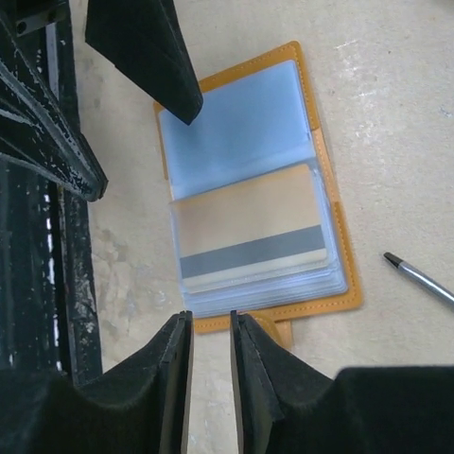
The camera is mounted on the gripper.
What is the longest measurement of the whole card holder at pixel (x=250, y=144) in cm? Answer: 15.7 centimeters, roughly.
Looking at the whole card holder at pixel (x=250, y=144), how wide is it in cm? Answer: Approximately 9.7 centimeters.
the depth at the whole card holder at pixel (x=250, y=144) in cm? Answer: It's 24.3 centimeters away.
